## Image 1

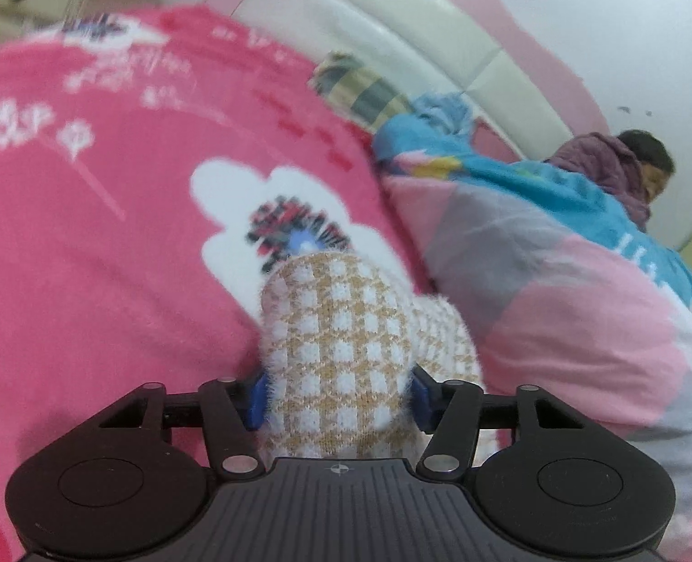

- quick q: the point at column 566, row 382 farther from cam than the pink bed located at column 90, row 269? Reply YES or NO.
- YES
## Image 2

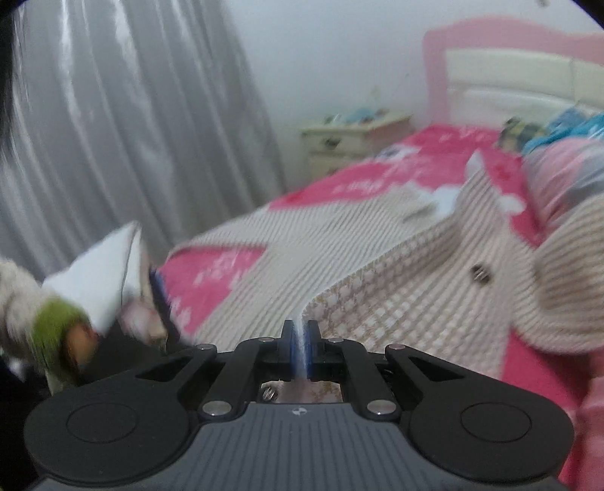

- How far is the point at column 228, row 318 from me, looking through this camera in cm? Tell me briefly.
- I'd estimate 43 centimetres.
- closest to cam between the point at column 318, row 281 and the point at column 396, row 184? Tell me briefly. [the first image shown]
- The point at column 318, row 281 is nearer.
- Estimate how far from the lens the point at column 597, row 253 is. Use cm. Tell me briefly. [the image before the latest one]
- The camera is 24 centimetres from the point at column 597, row 253.
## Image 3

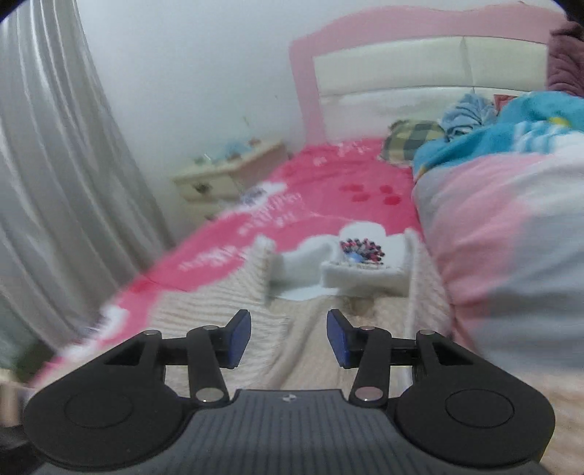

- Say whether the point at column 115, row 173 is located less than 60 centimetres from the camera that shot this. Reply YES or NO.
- NO
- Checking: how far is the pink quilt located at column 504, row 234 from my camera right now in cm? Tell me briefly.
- That's 15 centimetres.
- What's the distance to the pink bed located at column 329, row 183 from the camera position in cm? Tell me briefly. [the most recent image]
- Maybe 78 centimetres.
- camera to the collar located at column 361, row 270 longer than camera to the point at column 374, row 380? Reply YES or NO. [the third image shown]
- YES
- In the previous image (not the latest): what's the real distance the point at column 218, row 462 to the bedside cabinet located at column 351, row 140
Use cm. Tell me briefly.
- Close to 143 centimetres.
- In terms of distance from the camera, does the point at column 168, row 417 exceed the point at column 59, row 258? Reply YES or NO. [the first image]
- NO
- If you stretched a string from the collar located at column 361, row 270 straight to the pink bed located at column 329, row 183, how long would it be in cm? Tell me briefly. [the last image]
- Around 51 centimetres, point to point.
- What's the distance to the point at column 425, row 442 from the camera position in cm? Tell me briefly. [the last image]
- Roughly 4 centimetres.
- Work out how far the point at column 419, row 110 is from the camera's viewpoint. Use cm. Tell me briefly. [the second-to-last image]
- The depth is 127 centimetres.
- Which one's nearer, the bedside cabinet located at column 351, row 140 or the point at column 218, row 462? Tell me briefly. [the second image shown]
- The point at column 218, row 462 is closest.
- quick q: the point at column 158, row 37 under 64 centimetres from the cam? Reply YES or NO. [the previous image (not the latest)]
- NO
